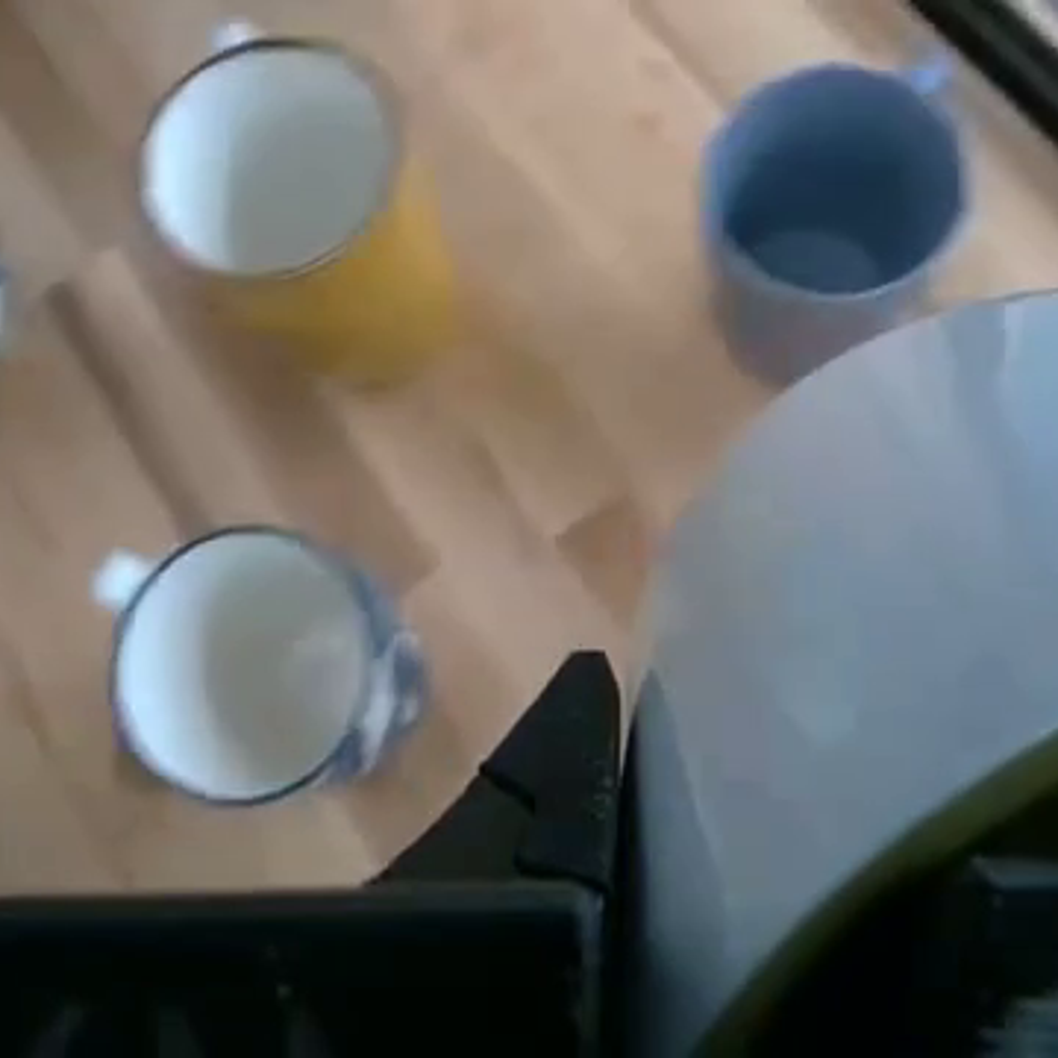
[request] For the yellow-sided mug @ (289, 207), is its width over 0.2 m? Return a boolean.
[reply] False
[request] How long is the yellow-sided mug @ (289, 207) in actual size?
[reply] I make the yellow-sided mug @ (289, 207) about 13.5 cm.
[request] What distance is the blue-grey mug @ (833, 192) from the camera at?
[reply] 35.9 cm, roughly.
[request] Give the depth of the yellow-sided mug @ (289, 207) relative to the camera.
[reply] Estimated at 33.3 cm.
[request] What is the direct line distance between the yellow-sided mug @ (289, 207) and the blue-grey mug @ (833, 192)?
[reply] My estimate is 20.0 cm.
